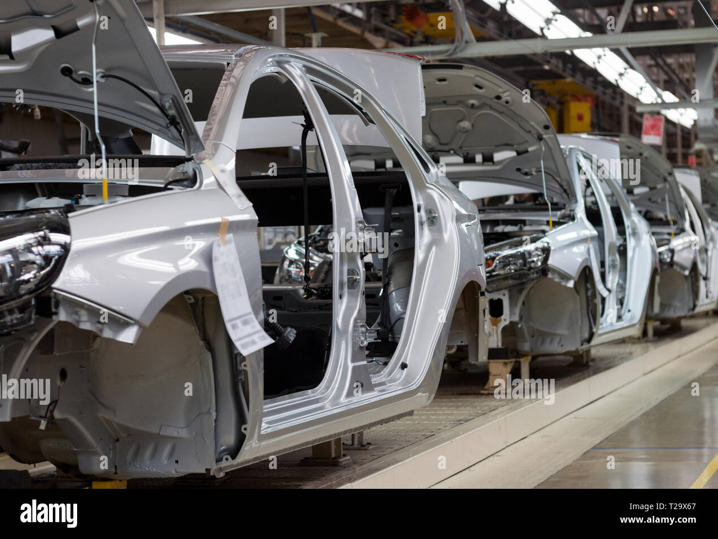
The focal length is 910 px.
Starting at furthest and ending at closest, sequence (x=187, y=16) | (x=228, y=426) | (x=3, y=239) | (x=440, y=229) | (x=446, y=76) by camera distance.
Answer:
1. (x=187, y=16)
2. (x=446, y=76)
3. (x=440, y=229)
4. (x=228, y=426)
5. (x=3, y=239)

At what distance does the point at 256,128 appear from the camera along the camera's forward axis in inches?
180

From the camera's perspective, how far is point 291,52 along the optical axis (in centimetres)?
352

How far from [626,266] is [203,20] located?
237 inches

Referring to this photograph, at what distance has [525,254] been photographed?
6282mm

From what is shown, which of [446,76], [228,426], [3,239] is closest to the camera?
[3,239]

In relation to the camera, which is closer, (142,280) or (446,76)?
(142,280)

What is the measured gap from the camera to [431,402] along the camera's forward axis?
613 centimetres

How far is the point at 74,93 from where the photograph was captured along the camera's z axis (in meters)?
3.09

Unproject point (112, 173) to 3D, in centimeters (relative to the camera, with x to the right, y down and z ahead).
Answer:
(-77, -30, 284)

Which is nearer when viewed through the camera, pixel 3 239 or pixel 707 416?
pixel 3 239

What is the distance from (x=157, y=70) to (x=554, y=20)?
951 cm

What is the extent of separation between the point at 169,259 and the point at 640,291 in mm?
6761

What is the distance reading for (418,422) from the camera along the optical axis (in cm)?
527

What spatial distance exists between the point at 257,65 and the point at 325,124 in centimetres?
41

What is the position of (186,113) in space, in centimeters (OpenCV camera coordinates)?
(-54, -49, 282)

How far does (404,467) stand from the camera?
400 centimetres

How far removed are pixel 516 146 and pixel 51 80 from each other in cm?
459

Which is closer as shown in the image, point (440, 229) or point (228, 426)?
point (228, 426)

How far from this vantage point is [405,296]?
432 cm

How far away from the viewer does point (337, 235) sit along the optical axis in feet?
11.1

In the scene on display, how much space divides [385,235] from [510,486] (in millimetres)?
1432

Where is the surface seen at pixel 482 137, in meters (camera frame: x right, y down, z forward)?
(0.95, -1.01, 6.95)
